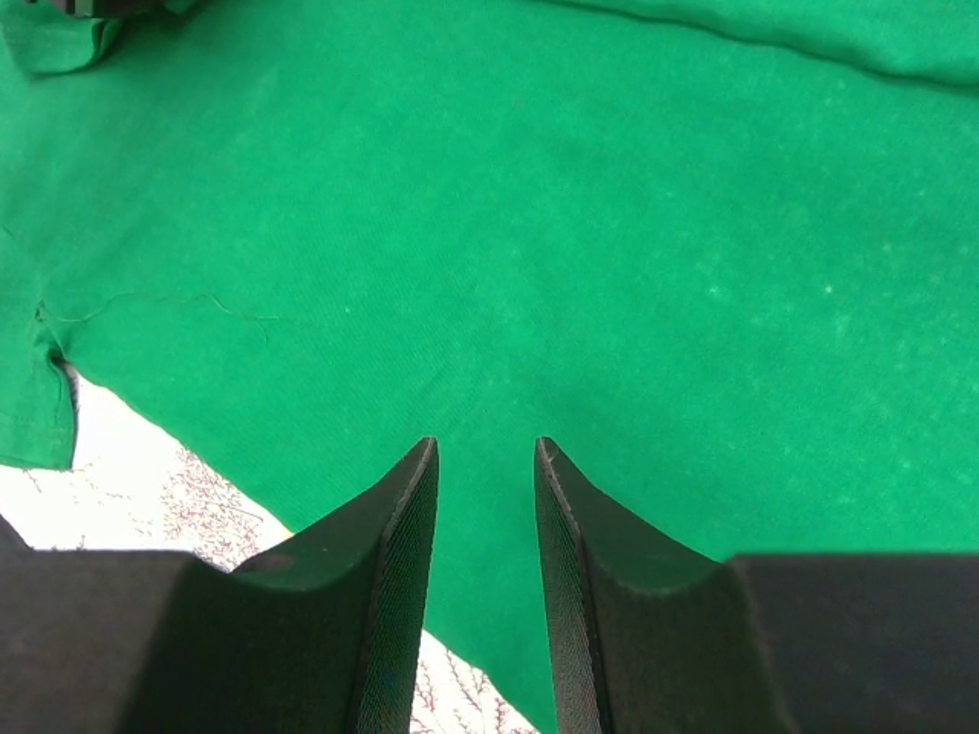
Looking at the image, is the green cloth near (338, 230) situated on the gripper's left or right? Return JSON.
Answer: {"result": "left"}
